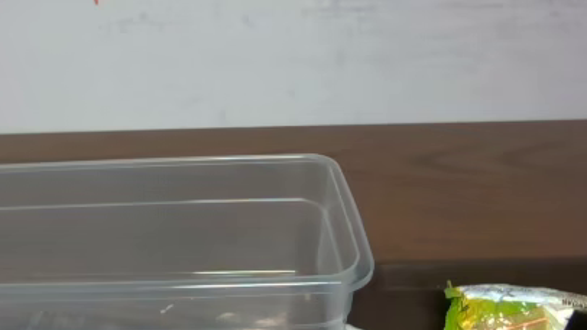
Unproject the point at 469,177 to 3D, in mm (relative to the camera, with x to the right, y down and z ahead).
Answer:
(177, 14, 507)

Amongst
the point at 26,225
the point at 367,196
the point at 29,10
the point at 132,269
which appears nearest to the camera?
the point at 26,225

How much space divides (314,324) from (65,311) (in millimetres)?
123

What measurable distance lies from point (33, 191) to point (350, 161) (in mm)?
332

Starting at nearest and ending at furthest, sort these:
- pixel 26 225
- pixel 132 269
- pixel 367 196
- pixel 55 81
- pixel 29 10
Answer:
pixel 26 225 → pixel 132 269 → pixel 367 196 → pixel 29 10 → pixel 55 81

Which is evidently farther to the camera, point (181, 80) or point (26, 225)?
point (181, 80)

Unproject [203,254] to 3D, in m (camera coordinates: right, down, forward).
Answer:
(-0.070, 0.068, 0.351)

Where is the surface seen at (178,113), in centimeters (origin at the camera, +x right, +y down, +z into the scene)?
(-14.9, -6.6, 60.0)

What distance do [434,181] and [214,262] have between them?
25.3cm

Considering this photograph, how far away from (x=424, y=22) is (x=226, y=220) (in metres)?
0.36

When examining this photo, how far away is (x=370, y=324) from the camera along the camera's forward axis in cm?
31.5

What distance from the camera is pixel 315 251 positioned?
33.5 cm

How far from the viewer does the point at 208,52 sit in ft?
1.87

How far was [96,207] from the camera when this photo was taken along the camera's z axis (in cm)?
32.5

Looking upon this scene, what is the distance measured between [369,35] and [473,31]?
0.12 meters

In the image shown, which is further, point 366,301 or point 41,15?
point 41,15

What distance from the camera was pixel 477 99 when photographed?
0.62 meters

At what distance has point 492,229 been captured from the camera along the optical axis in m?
0.42

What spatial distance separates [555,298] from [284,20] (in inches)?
15.72

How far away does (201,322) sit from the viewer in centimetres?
22.3

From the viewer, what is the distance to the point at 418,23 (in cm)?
57.1

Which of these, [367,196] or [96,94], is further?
[96,94]

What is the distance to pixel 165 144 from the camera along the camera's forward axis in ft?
1.88
